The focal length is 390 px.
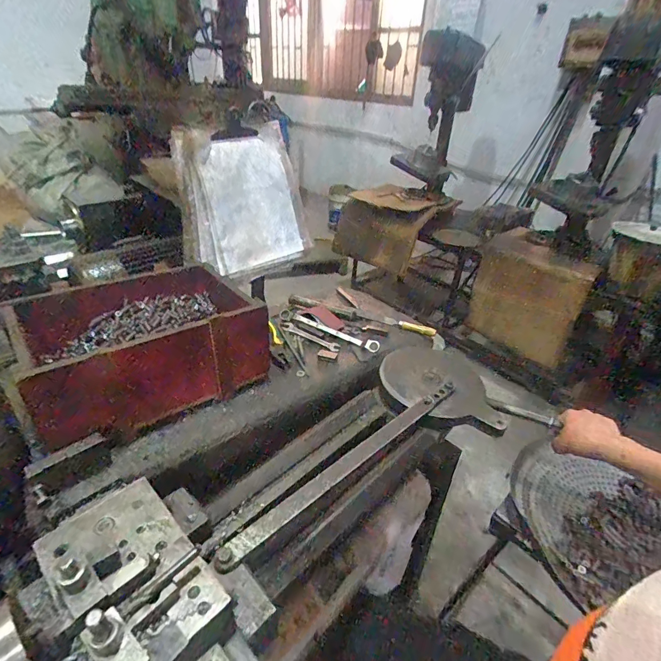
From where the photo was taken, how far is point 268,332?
33.21 inches

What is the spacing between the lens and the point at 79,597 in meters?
0.320

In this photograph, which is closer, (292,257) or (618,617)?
(618,617)

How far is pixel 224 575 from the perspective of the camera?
41.7cm

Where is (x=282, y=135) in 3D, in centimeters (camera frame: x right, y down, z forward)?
(-11.2, -45.8, 91.5)

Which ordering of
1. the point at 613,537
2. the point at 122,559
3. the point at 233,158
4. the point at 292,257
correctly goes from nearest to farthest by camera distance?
the point at 122,559 → the point at 613,537 → the point at 233,158 → the point at 292,257

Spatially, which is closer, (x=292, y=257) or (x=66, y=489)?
(x=66, y=489)

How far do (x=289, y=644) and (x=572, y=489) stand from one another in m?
0.561

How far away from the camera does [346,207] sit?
40.55 inches

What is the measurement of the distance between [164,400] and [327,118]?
0.645 meters

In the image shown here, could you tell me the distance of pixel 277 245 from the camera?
960 millimetres

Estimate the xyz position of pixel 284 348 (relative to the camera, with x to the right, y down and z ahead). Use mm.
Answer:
(-96, 39, 821)

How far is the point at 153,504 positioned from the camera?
16.72 inches

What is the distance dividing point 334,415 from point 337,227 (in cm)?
60.8

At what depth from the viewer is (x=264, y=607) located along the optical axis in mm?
393

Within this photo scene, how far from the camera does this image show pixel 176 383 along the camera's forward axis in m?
0.661

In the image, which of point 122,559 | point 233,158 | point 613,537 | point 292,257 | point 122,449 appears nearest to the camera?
point 122,559

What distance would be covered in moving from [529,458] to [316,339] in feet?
1.632

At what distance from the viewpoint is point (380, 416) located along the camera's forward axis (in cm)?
65.4

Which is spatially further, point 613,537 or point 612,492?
point 612,492

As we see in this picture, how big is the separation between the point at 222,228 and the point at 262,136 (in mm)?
231

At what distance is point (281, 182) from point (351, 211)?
20.5 centimetres

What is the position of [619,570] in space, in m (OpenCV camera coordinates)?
(0.440, 0.364, 0.594)
